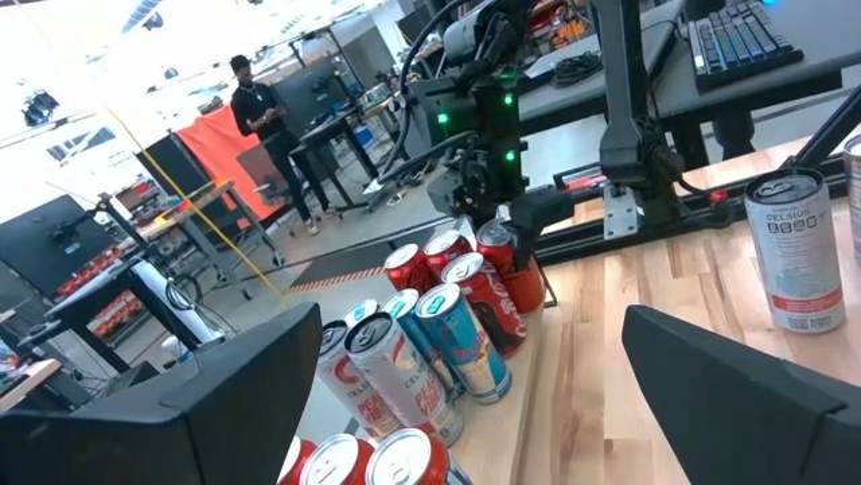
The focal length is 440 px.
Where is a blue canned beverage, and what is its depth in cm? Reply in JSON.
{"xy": [450, 322], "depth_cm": 43.5}
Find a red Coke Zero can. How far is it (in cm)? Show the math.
Position in the image: (471, 271)
Endpoints: (457, 259), (521, 342)
Size in pixels = sqrt((521 - 457)**2 + (342 - 259)**2) = 105 px
Actual size ~ 12.5 cm
Depth = focal length * actual size / size in pixels = 440 * 12.5 / 105 = 52.4 cm
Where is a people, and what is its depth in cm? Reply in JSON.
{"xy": [258, 113], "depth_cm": 407.9}
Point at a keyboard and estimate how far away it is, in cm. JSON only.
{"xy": [740, 45], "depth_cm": 84.5}
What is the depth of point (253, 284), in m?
4.337
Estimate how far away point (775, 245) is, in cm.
38.0
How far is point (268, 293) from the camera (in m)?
3.952
